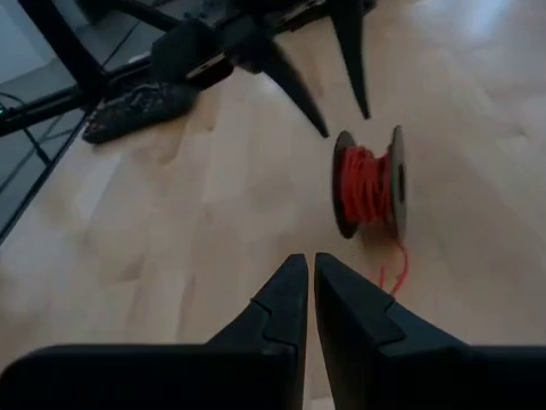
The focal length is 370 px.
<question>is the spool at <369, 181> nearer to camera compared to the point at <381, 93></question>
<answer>Yes.</answer>
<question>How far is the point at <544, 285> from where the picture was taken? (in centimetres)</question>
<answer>18.4 cm.</answer>
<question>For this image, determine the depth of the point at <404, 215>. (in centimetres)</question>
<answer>23.3 cm.</answer>
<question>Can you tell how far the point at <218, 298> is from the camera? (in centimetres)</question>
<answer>24.7 cm.</answer>
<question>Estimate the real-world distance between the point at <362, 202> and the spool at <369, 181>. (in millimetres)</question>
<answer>12 mm.</answer>
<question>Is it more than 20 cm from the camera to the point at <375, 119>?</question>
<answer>Yes.</answer>
